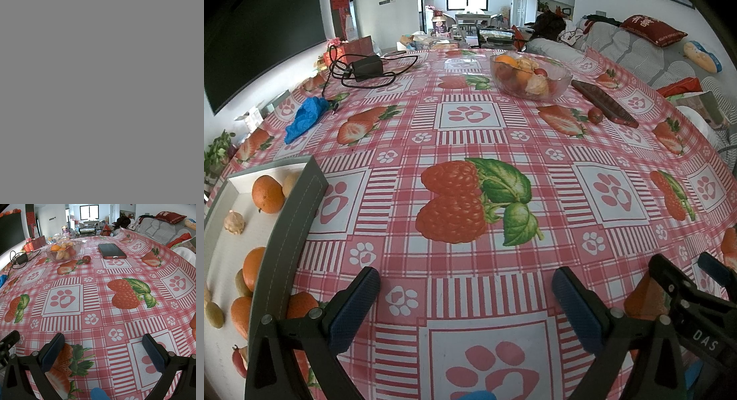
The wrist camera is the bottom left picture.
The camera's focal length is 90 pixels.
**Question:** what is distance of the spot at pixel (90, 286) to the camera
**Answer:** 17.3 centimetres.

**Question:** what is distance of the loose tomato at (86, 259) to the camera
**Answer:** 22.4 centimetres.

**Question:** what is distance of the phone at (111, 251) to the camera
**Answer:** 27.8 centimetres.

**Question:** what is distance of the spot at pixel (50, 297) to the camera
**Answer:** 16.1 centimetres.

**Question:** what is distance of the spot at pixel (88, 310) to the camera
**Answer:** 13.9 centimetres.

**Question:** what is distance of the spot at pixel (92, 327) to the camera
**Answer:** 12.1 centimetres.

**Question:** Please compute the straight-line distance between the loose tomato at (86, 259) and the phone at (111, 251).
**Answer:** 10.9 centimetres.

